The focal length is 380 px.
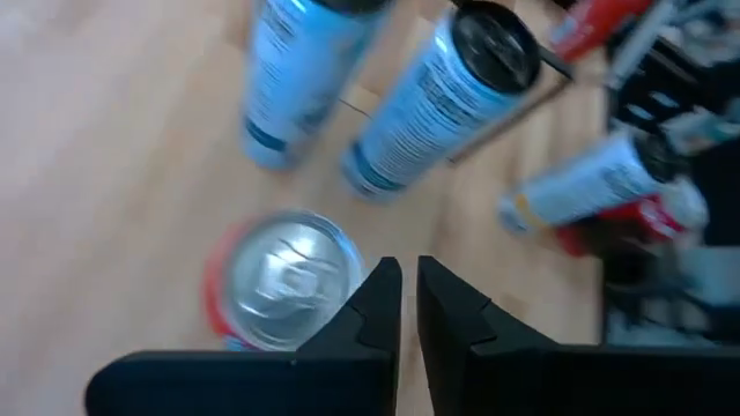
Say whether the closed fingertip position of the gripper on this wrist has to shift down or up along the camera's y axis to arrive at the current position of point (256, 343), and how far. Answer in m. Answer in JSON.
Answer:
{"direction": "down", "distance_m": 0.027}

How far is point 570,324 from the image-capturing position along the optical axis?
15.90 inches

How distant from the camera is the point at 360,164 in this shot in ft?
0.863

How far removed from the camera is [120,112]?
290 mm

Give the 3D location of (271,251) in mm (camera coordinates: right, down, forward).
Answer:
(-38, 15, 139)

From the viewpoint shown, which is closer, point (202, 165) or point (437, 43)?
point (437, 43)

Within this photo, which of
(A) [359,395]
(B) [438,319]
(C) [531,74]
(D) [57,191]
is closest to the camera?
(A) [359,395]

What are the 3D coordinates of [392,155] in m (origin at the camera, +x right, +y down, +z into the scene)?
(0.012, -0.035, 0.233)

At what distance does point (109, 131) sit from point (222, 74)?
0.340ft

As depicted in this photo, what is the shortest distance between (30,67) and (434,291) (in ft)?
1.157

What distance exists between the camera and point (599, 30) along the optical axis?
502 millimetres

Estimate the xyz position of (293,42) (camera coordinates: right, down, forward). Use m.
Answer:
(-0.035, -0.075, 0.165)

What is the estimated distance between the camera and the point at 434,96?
0.606ft

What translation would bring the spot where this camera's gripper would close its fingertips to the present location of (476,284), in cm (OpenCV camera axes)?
(9.4, 5.4, 26.3)

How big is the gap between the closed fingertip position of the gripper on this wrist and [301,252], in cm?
5.0

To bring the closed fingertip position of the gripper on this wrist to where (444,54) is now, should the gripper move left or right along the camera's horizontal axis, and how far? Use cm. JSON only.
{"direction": "right", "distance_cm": 2.3}

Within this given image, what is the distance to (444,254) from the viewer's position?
1.208 feet

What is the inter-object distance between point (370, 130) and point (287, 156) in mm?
63

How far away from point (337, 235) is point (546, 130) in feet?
1.397

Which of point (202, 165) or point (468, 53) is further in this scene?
point (202, 165)

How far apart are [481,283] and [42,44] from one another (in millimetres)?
423

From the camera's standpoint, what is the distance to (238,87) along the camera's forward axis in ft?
1.100

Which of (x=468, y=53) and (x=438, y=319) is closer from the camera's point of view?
(x=438, y=319)

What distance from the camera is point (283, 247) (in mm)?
141

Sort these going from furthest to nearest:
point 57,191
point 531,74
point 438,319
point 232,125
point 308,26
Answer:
point 232,125, point 57,191, point 531,74, point 308,26, point 438,319

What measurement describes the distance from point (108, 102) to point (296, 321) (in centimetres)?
26.6

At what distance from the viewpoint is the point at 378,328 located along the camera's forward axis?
0.064 meters
